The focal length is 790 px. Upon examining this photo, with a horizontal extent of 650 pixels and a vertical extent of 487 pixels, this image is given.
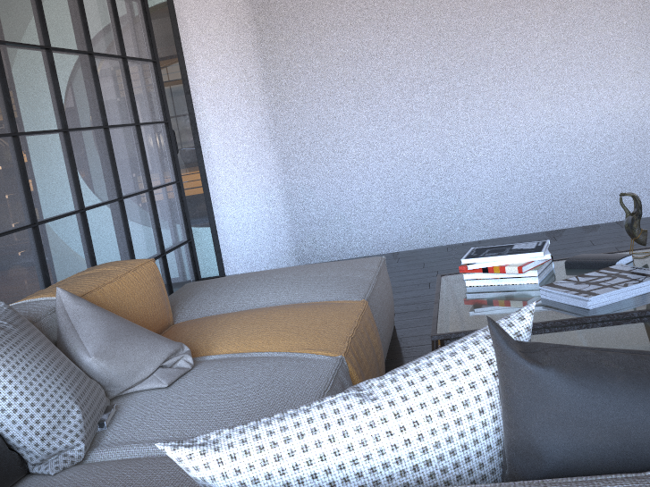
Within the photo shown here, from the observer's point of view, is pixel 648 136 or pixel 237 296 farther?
pixel 648 136

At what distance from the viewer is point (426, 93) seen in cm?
558

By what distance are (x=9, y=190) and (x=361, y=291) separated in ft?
4.73

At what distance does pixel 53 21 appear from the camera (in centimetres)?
363

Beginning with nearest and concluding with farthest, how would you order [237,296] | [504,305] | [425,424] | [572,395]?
[572,395]
[425,424]
[504,305]
[237,296]

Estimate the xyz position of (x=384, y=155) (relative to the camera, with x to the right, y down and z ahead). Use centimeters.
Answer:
(43, -63, 571)

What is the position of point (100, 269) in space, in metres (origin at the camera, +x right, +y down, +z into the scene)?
(-0.81, 0.09, 2.85)

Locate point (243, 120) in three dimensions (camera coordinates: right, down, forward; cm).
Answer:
(-60, -91, 582)

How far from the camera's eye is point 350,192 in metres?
5.79

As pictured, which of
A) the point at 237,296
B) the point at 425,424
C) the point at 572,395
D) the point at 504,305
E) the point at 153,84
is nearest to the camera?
the point at 572,395

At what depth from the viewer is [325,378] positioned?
211 cm

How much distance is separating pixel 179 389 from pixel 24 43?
79.6 inches

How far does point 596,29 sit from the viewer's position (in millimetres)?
5326

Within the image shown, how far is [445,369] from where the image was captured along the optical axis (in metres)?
0.95

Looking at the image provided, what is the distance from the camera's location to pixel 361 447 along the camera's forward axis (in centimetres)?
90

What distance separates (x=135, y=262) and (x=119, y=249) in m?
1.06

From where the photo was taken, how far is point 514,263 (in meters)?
2.57

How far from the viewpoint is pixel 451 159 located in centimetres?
563

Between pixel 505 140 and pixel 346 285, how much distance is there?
9.11 ft

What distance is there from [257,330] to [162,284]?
666 millimetres

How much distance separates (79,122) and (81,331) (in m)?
1.91

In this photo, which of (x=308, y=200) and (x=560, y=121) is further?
(x=308, y=200)

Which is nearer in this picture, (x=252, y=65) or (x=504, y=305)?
(x=504, y=305)
